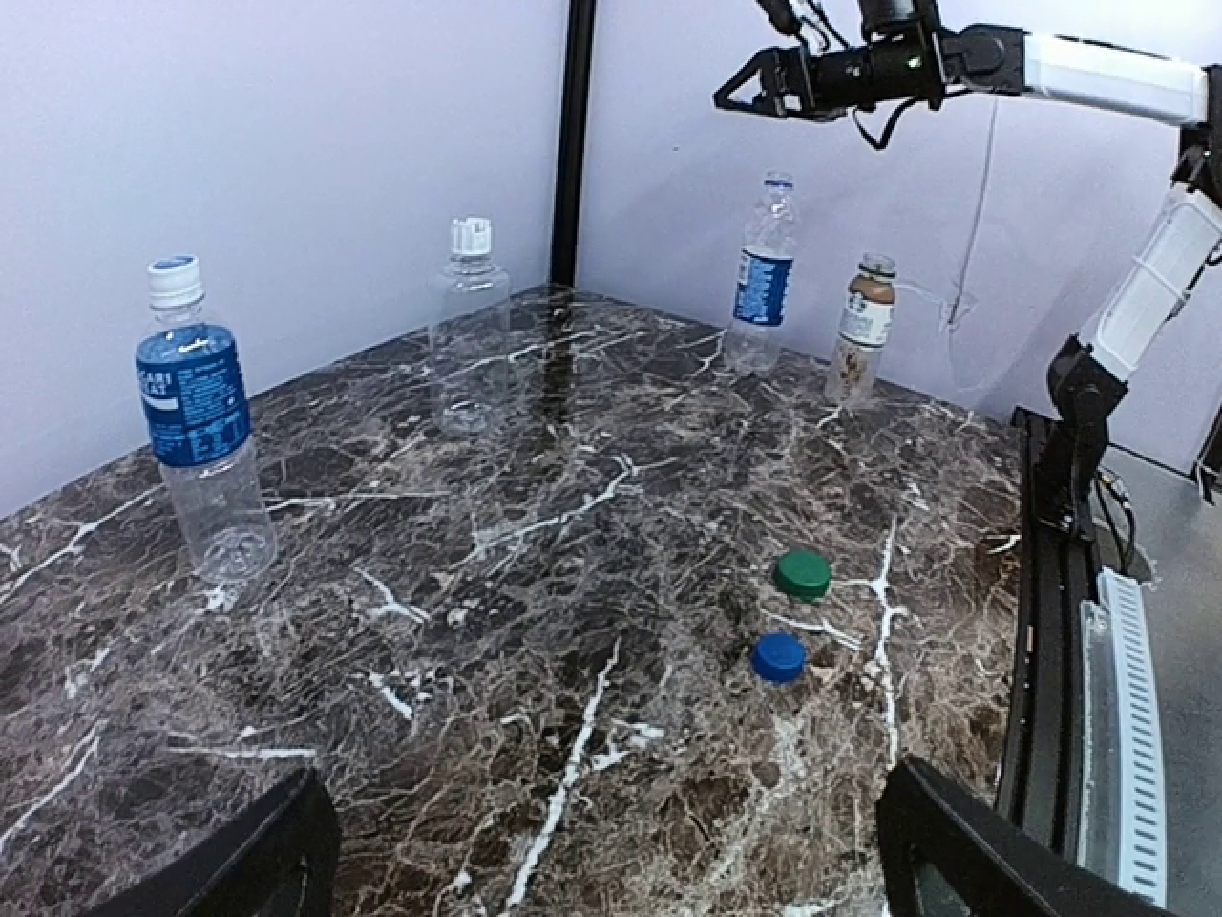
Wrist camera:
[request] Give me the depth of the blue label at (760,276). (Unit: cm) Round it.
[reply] approximately 67 cm
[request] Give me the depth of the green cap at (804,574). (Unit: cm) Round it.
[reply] approximately 43 cm
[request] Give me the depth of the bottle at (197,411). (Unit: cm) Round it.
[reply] approximately 32 cm
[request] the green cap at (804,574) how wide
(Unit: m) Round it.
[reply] approximately 0.04 m
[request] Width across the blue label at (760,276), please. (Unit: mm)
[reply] approximately 52 mm
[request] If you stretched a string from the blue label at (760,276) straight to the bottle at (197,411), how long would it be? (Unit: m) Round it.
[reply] approximately 0.56 m
